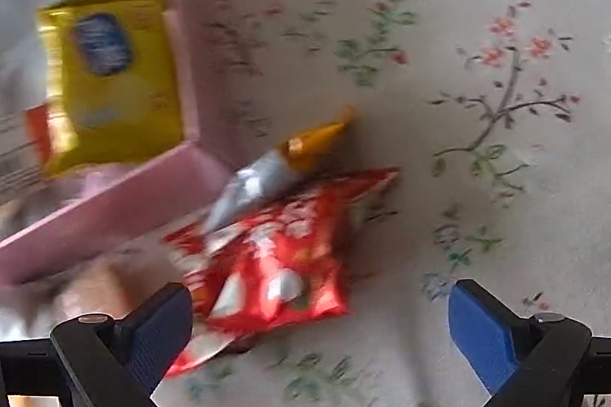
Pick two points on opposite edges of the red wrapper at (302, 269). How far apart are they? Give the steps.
Physical span ≈ 4.1 cm
Opposite edges: (279, 200), (319, 318)
Span in the image = sqrt((319 - 279)^2 + (318 - 200)^2) = 125 px
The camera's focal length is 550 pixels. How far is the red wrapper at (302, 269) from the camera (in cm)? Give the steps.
Distance from the camera = focal length * physical span / span in the image = 550 * 4.1 / 125 = 18.0 cm
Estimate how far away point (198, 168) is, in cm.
20.3
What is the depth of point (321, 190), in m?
0.183
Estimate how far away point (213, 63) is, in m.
0.248
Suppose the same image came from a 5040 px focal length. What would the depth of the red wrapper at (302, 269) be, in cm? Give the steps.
Distance from the camera = focal length * physical span / span in the image = 5040 * 4.1 / 125 = 165.3 cm
